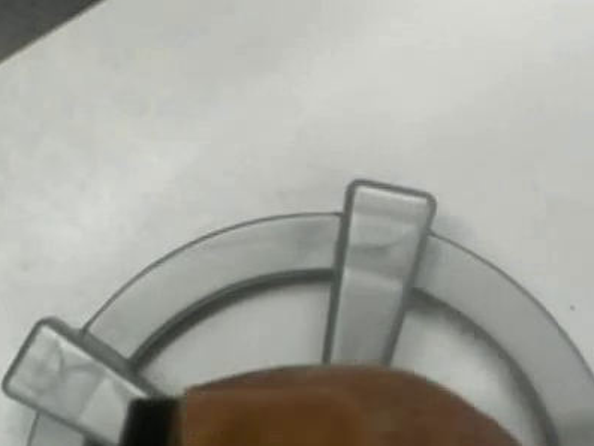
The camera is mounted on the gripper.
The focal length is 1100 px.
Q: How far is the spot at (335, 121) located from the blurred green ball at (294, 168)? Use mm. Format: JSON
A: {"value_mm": null}
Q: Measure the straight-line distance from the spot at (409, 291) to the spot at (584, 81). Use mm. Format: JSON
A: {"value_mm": 63}
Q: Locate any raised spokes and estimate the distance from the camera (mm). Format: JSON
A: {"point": [382, 262], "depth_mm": 228}
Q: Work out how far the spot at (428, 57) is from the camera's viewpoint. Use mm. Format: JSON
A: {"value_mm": 250}
